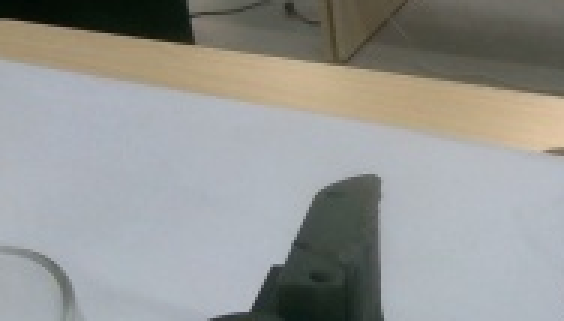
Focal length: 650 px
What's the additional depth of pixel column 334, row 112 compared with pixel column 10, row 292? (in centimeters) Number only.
23.8
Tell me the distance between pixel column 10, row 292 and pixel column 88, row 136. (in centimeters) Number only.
22.7
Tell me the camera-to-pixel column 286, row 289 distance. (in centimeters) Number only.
7.5
